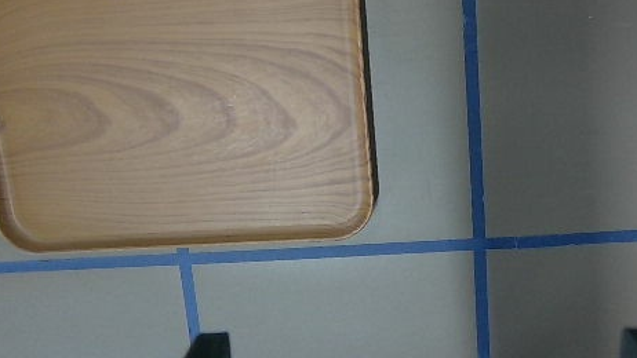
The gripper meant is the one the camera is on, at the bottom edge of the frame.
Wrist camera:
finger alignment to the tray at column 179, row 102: left 16.7 cm / up 3.0 cm
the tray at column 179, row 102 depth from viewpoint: 50.5 cm
